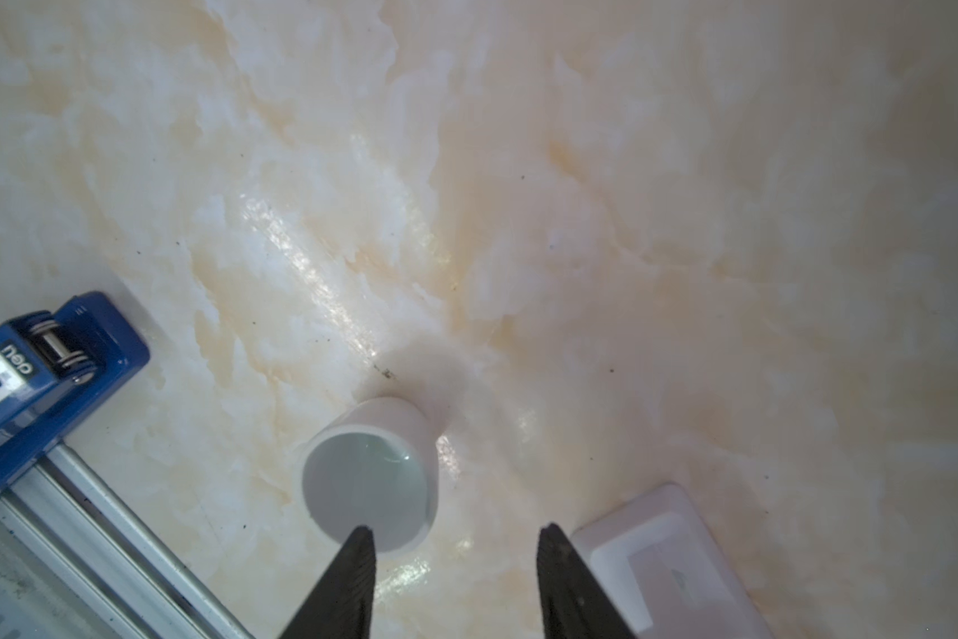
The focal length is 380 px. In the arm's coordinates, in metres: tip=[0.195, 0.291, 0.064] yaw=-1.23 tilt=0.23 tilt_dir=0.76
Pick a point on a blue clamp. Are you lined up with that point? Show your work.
Blue clamp: at (6, 397)
Going straight down, the gripper lands at: (462, 431)
Offset right in the picture ≈ -0.144 m
Offset up in the picture ≈ 0.024 m
Picture right, in the arm's axes = (cos(yaw), sin(yaw)) = (cos(-1.23), sin(-1.23)) = (0.334, -0.942)
Picture up, in the arm's axes = (-sin(yaw), cos(yaw)) = (0.942, 0.334)
Move = offset right × picture right + offset up × picture up = -0.144 × (0.334, -0.942) + 0.024 × (0.942, 0.334) = (-0.025, 0.144) m
New position = tip + move = (0.195, 0.291) + (-0.025, 0.144) = (0.170, 0.435) m
Distance to move = √((-0.025)² + 0.144²) = 0.146 m
Lined up (within 0.02 m)? 0.146 ≥ 0.02, so no
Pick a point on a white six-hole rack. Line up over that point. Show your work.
White six-hole rack: at (667, 571)
Going straight down, the gripper lands at: (462, 431)
Offset right in the picture ≈ 0.073 m
Offset up in the picture ≈ -0.036 m
Picture right, in the arm's axes = (cos(yaw), sin(yaw)) = (cos(-1.23), sin(-1.23)) = (0.334, -0.942)
Picture up, in the arm's axes = (-sin(yaw), cos(yaw)) = (0.942, 0.334)
Move = offset right × picture right + offset up × picture up = 0.073 × (0.334, -0.942) + (-0.036) × (0.942, 0.334) = (-0.010, -0.081) m
New position = tip + move = (0.195, 0.291) + (-0.010, -0.081) = (0.185, 0.210) m
Distance to move = √((-0.010)² + (-0.081)²) = 0.082 m
Lined up already (within 0.02 m)? 0.082 ≥ 0.02, so no
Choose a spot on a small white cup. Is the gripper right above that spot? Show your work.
Small white cup: at (369, 480)
Going straight down, the gripper lands at: (462, 431)
Offset right in the picture ≈ -0.032 m
Offset up in the picture ≈ -0.009 m
Picture right, in the arm's axes = (cos(yaw), sin(yaw)) = (cos(-1.23), sin(-1.23)) = (0.334, -0.942)
Picture up, in the arm's axes = (-sin(yaw), cos(yaw)) = (0.942, 0.334)
Move = offset right × picture right + offset up × picture up = -0.032 × (0.334, -0.942) + (-0.009) × (0.942, 0.334) = (-0.019, 0.027) m
New position = tip + move = (0.195, 0.291) + (-0.019, 0.027) = (0.176, 0.318) m
Distance to move = √((-0.019)² + 0.027²) = 0.033 m
Lined up (within 0.02 m)? 0.033 ≥ 0.02, so no
